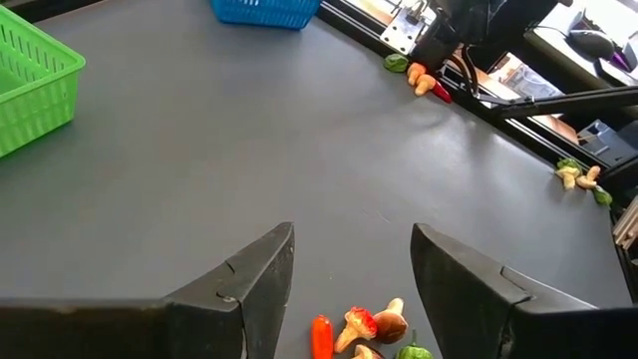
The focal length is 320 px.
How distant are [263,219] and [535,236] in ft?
1.106

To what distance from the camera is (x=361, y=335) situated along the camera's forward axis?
0.751ft

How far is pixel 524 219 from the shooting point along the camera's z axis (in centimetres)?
40.5

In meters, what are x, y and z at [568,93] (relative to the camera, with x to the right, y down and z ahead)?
(0.576, -0.209, 0.746)

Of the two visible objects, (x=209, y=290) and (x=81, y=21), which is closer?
(x=209, y=290)

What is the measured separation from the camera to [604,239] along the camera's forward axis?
44.8 centimetres

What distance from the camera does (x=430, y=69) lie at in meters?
0.501

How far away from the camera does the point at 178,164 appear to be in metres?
0.271

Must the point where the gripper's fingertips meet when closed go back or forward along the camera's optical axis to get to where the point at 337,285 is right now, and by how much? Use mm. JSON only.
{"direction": "forward", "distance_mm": 152}

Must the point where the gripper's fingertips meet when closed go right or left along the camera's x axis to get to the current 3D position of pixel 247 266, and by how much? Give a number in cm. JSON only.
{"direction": "left", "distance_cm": 2.7}

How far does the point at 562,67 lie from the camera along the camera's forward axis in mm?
724

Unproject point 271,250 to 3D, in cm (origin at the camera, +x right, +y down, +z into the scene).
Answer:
(-1.3, 1.7, 8.2)

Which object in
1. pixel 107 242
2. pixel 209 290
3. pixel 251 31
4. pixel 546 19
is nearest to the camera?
pixel 209 290

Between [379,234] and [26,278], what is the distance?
0.258 m

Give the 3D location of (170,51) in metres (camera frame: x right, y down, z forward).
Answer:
(-0.162, -0.141, 0.344)

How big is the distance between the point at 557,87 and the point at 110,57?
0.887 meters

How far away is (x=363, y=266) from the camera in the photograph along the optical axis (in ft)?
0.918

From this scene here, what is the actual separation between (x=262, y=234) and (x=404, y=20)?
19.38 inches

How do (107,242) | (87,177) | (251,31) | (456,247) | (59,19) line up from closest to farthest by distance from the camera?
(456,247) < (107,242) < (87,177) < (59,19) < (251,31)

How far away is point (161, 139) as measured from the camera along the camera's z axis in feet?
0.912

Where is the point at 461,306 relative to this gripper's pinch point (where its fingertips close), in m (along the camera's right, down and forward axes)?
(0.021, 0.009, -0.038)

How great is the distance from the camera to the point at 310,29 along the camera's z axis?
47.8 cm

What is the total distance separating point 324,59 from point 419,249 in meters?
0.400

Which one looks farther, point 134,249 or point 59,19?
point 59,19

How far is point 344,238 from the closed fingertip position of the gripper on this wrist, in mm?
183

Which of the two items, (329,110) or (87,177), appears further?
(329,110)

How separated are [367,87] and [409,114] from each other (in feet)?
0.225
